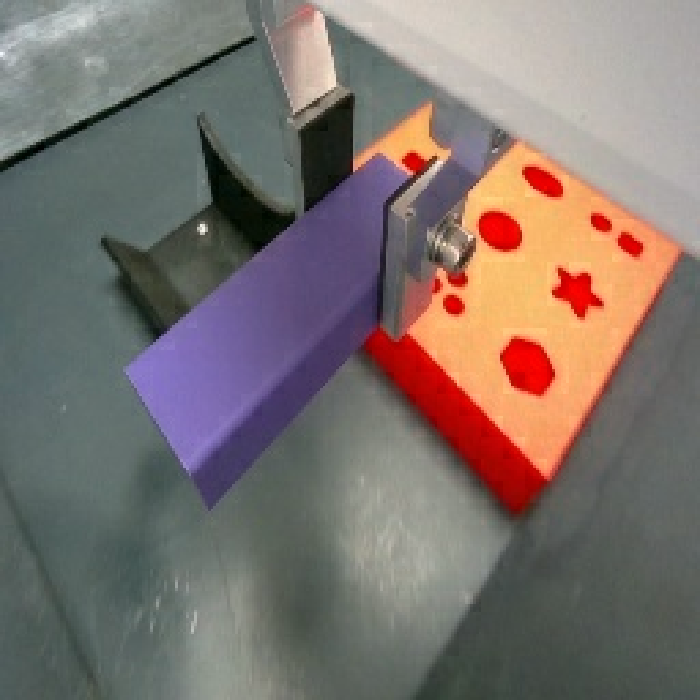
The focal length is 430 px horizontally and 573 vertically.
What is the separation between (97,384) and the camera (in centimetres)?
31.5

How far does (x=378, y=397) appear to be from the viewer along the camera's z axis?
321mm

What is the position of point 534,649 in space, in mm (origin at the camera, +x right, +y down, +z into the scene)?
(96, 113, 211)

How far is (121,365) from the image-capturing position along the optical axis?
323 mm

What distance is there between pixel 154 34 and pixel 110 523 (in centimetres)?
41.0

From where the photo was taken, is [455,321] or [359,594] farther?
[455,321]

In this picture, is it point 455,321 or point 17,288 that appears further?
point 17,288

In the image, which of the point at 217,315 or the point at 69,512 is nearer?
the point at 217,315

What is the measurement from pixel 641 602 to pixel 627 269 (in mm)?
198

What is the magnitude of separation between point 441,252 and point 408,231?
1.1cm

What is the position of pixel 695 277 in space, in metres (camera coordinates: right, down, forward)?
(0.299, -0.046, 0.357)

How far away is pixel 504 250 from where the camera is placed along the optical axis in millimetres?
324

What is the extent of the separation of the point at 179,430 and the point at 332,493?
0.187 m

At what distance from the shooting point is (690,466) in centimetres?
23.7

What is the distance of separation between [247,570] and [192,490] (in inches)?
2.19

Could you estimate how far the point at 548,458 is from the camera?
0.250m

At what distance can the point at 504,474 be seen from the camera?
0.274 meters

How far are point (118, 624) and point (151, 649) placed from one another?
0.023m

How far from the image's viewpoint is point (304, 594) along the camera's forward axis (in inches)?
10.15

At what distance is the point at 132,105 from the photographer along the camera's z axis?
47.1cm

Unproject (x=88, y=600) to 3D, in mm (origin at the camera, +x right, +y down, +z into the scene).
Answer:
(-151, 112, 251)

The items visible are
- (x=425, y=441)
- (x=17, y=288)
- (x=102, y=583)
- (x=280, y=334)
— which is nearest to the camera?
(x=280, y=334)

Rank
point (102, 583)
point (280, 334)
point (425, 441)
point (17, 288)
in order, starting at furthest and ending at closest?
point (17, 288)
point (425, 441)
point (102, 583)
point (280, 334)
